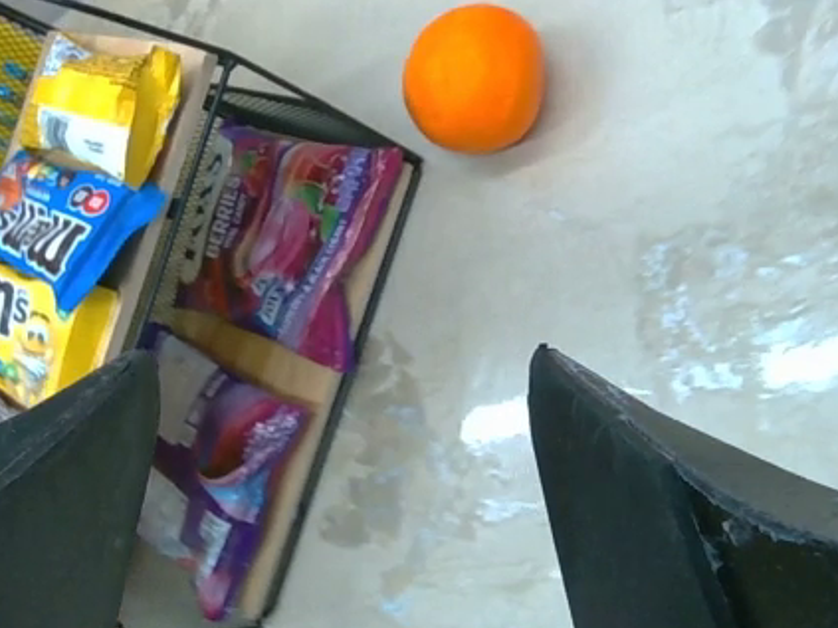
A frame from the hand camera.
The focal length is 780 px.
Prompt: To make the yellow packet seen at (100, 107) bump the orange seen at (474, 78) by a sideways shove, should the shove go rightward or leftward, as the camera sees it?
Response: rightward

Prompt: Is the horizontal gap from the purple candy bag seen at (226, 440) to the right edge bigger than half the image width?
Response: yes

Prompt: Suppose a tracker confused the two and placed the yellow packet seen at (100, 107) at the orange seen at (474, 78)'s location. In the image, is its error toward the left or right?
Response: right

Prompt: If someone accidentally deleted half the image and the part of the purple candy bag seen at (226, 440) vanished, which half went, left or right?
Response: left

